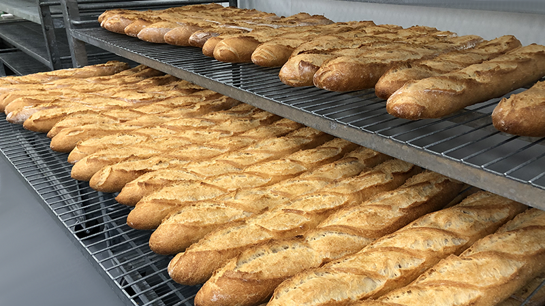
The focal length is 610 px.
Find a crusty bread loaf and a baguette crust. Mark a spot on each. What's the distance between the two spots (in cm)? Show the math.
Crusty bread loaf: pixel (260, 194), depth: about 92.0 cm
Baguette crust: pixel (287, 221), depth: about 85.8 cm
Gap in the image plane: about 5.1 cm
Depth gap = 92.0 - 85.8 = 6.2 cm
Straight-line distance = sqrt(gap in the image plane^2 + depth gap^2) = sqrt(5.1^2 + 6.2^2) = 8.0 cm
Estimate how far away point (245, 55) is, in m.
1.150
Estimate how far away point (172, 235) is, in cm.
86.3
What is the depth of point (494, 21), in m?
1.230
